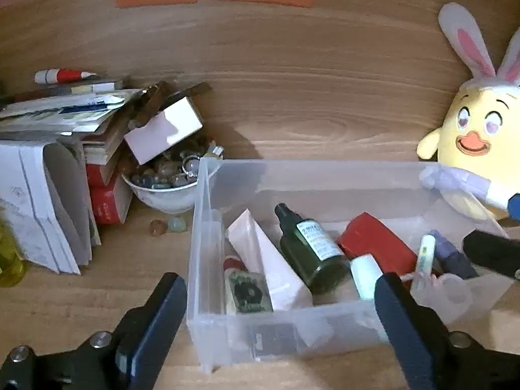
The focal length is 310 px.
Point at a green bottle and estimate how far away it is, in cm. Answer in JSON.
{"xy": [311, 252], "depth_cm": 23.8}
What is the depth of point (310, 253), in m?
0.239
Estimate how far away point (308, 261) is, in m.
0.238
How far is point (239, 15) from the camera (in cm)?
28.9
